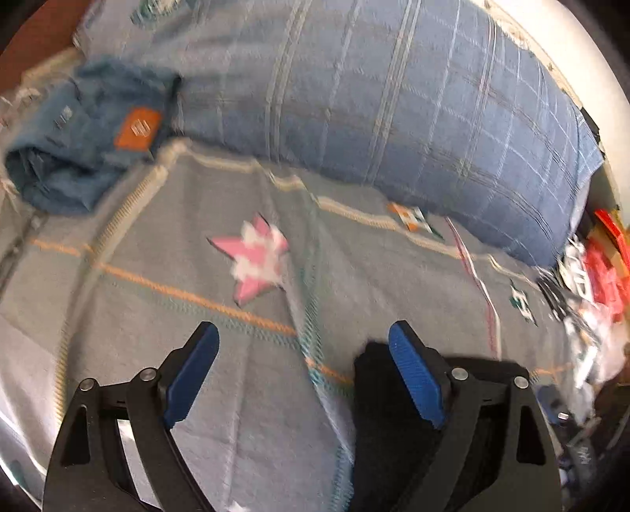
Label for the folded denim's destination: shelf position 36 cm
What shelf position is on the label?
The label gives a shelf position of 36 cm.
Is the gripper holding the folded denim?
No, it isn't.
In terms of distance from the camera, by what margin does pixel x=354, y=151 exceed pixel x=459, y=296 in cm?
9.3 cm
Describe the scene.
A gripper with two black fingers and blue pads is held over a grey bedspread decorated with stars and coloured stitching. A folded piece of denim and a long, blue checked pillow lie towards the back, and a black cloth is near the right finger. Assorted items, some of them red, are cluttered along the right edge.
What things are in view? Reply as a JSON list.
["gripper fingers", "grey bedspread", "checked pillow", "folded denim", "black cloth", "red items"]
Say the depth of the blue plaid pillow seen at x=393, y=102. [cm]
29.3 cm
